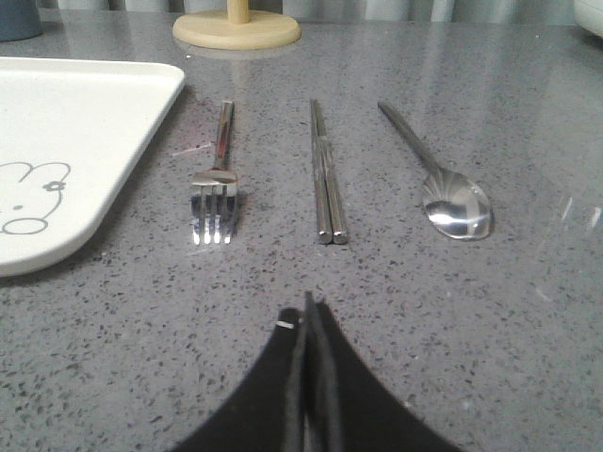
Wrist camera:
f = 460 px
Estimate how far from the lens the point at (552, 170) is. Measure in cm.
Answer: 29.5 centimetres
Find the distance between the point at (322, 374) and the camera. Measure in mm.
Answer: 82 millimetres
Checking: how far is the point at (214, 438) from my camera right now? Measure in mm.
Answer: 64 millimetres
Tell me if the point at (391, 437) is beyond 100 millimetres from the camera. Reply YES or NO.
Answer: NO
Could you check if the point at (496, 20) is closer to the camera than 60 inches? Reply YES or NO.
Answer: YES
